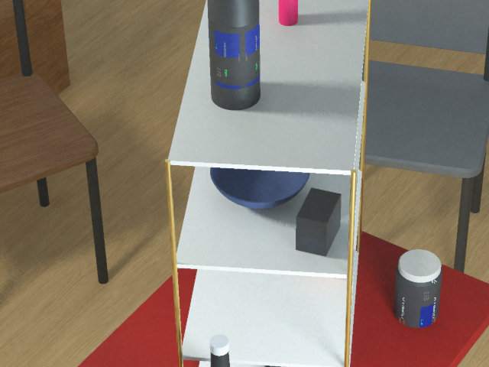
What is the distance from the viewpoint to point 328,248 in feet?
7.62

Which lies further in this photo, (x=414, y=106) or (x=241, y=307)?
(x=414, y=106)

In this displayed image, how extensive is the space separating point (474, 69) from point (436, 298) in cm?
217.8

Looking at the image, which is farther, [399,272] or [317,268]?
[399,272]

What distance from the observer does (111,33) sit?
5.01 metres

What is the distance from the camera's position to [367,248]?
9.692 ft

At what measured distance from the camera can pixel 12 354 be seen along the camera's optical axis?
3873mm

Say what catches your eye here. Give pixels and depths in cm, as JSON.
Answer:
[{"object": "jar", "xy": [417, 288], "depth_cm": 271.2}]

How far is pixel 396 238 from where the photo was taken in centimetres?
419.2

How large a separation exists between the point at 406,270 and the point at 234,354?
1.398 ft

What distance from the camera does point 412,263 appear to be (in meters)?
2.73

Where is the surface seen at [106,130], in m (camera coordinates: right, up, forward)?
(-0.423, 0.163, 4.601)

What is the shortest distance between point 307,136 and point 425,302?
0.63m

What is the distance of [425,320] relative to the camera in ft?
9.07

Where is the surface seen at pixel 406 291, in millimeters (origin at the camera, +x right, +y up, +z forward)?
(294, -197, 2728)

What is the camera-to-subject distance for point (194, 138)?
2.23 m

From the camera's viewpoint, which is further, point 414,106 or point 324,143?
point 414,106

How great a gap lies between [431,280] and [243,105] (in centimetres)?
62.5
